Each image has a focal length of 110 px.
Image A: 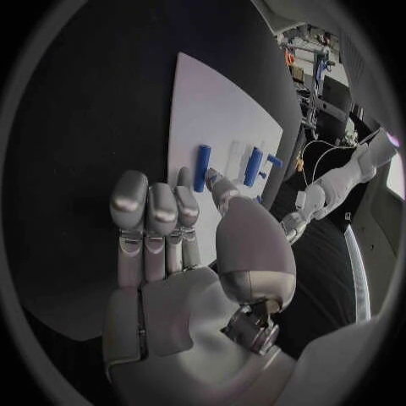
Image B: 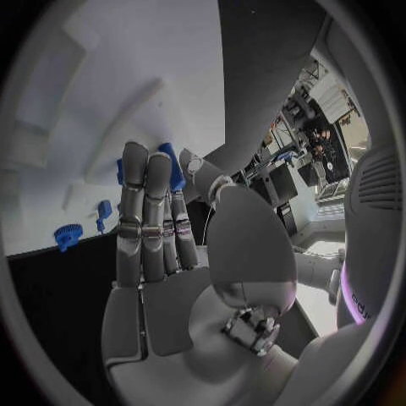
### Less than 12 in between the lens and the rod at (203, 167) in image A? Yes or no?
Yes

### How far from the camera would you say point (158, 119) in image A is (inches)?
Point (158, 119) in image A sits about 3.9 in away.

